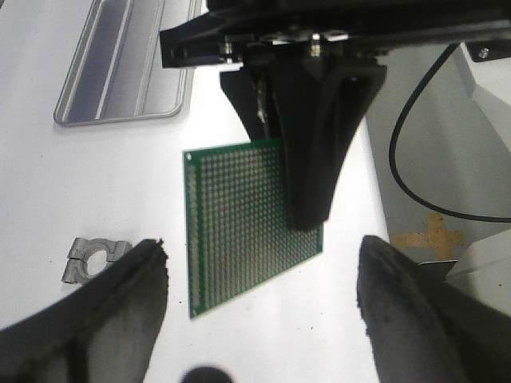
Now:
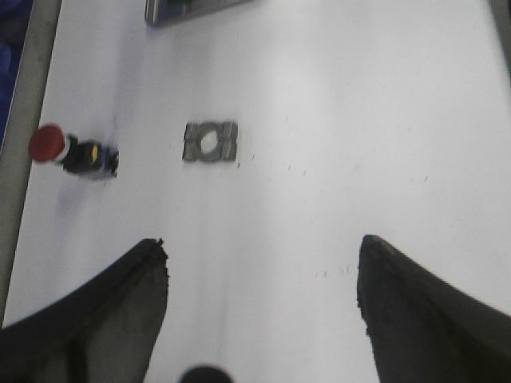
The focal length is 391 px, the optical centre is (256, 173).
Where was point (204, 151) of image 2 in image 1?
[88, 273]
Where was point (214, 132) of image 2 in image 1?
[104, 252]
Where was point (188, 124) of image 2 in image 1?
[76, 239]
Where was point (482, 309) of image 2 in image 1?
on the gripper
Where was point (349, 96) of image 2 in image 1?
hidden
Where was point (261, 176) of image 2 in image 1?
hidden
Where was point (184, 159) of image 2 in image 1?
[63, 281]
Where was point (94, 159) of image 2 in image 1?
out of view
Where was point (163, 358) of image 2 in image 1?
out of view
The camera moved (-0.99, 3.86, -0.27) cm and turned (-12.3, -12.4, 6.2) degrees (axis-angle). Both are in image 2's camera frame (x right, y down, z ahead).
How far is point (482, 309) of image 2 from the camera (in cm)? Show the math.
In image 1: it moves with the camera, so can't triangulate
Depth ≈ 7.3 cm
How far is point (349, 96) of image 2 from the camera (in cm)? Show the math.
In image 1: hidden, so can't triangulate
Depth ≈ 32.5 cm
